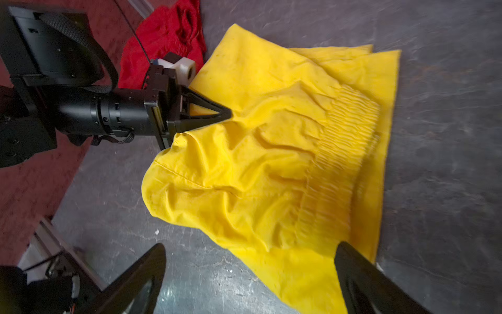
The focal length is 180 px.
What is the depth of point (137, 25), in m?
0.648
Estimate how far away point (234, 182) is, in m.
0.208
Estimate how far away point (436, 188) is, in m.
0.175
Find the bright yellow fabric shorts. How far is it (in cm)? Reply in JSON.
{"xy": [272, 178], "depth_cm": 19.2}
